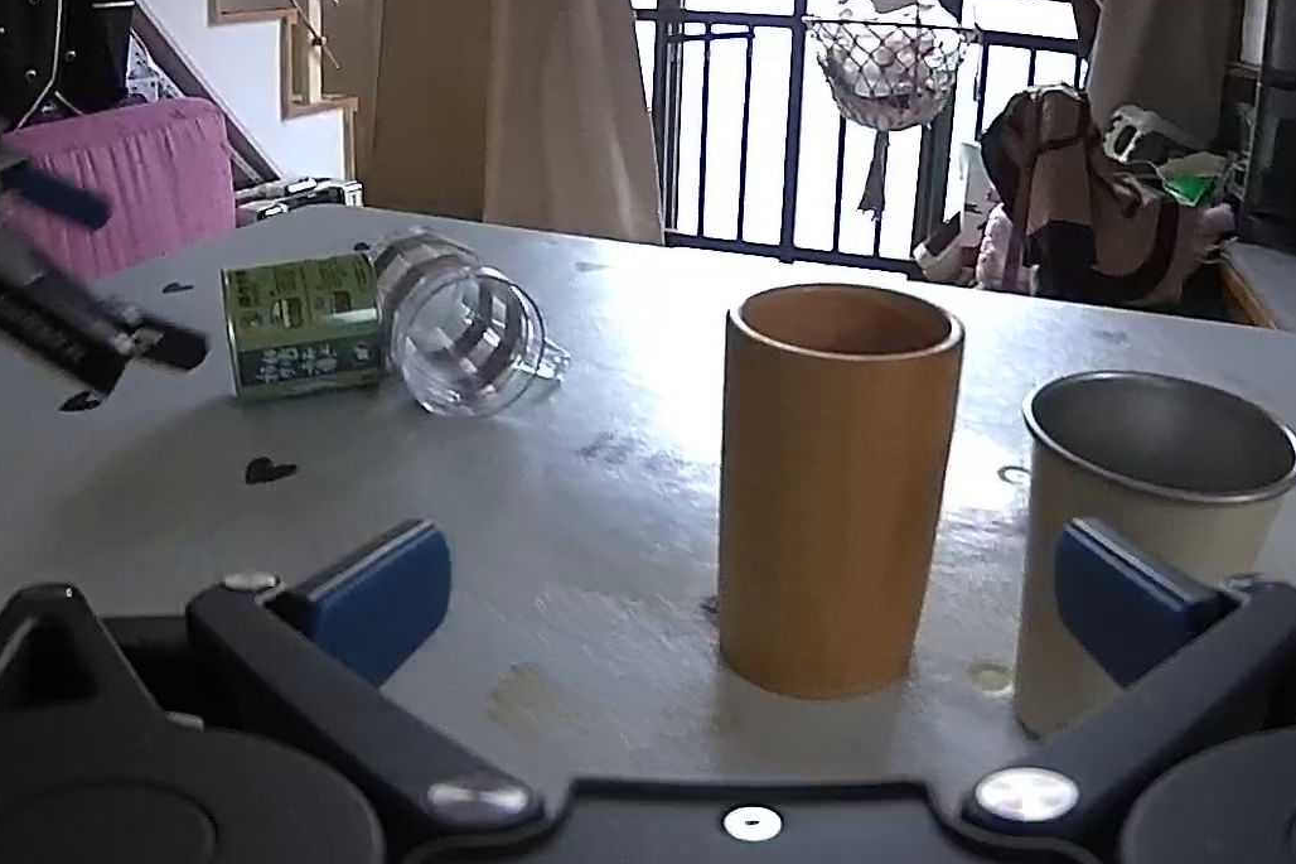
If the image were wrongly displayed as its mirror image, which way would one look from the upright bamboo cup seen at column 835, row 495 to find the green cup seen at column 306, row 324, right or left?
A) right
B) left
A) right
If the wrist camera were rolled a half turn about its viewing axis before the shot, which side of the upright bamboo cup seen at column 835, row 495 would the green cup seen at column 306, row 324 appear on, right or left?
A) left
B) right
B) right
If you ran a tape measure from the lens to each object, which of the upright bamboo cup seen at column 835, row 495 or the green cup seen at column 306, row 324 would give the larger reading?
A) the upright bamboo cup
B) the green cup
B) the green cup
